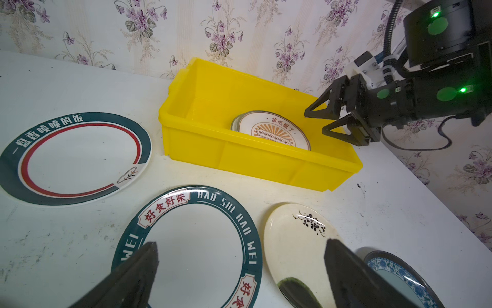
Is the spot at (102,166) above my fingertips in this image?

yep

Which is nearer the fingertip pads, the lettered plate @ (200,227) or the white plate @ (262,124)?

the lettered plate

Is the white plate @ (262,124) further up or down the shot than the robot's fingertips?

up

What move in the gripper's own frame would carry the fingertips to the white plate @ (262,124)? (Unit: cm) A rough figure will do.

right: 6 centimeters, down: 5 centimeters, forward: 36 centimeters

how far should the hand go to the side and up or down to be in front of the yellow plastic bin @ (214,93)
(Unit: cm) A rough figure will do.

left: 7 centimeters, up: 1 centimeter

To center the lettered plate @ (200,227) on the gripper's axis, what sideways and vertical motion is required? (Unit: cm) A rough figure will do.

left: 6 centimeters, down: 12 centimeters

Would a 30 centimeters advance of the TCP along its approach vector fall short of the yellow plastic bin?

yep

